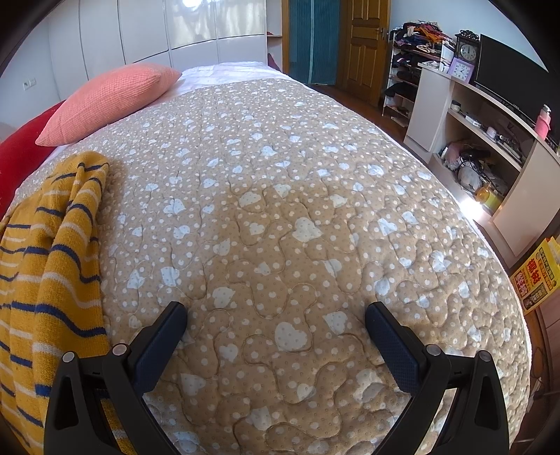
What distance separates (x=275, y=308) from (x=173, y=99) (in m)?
0.51

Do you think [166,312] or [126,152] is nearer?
[166,312]

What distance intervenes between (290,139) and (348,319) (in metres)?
0.19

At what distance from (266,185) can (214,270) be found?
8.7 centimetres

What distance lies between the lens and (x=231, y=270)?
0.14 metres

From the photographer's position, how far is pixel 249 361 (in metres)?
0.10

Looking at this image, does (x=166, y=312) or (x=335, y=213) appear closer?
(x=166, y=312)

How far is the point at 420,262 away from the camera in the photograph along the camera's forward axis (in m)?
0.14

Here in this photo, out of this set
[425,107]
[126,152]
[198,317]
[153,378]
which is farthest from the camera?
[425,107]

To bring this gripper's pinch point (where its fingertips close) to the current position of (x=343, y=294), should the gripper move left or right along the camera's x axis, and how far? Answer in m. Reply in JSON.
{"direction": "right", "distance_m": 0.040}

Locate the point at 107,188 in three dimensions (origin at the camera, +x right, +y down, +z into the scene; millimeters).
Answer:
(-205, -65, 198)

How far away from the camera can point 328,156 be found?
201 mm

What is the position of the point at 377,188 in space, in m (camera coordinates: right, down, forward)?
(0.089, -0.047, 0.172)

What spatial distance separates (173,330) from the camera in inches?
3.77

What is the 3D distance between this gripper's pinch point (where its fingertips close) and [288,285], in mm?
12

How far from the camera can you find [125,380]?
4.8 centimetres

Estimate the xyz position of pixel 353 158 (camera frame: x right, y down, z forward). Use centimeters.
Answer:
(7.8, -8.5, 19.8)

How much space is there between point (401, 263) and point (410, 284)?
17mm

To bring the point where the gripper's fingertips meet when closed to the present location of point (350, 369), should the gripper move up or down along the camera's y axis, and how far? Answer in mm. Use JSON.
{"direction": "down", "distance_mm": 34}

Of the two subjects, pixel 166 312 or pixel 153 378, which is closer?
pixel 153 378

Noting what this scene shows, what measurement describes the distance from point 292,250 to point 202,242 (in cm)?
6.5

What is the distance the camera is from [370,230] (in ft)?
0.50

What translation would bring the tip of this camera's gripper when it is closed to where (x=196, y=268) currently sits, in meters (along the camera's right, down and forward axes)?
(-0.056, -0.019, 0.010)

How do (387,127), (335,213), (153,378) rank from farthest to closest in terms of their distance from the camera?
1. (387,127)
2. (335,213)
3. (153,378)

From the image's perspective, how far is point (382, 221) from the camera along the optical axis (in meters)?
0.15

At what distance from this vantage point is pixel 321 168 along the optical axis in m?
0.19

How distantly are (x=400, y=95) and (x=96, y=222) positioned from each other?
2028mm
